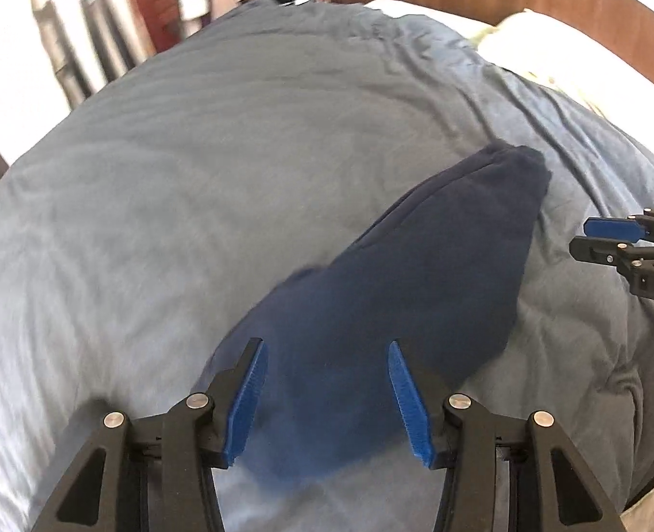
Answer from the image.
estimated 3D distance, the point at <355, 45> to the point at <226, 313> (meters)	0.71
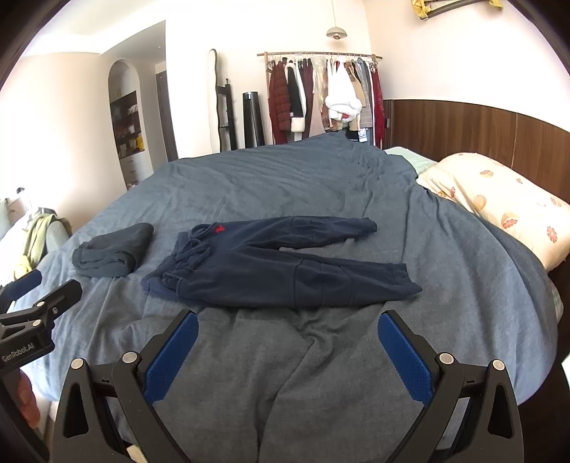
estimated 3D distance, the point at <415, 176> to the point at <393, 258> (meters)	0.52
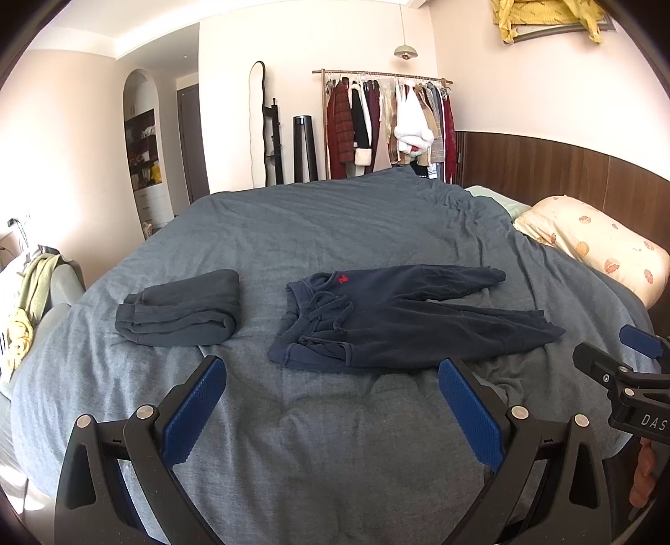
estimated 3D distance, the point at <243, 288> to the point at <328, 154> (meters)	1.40
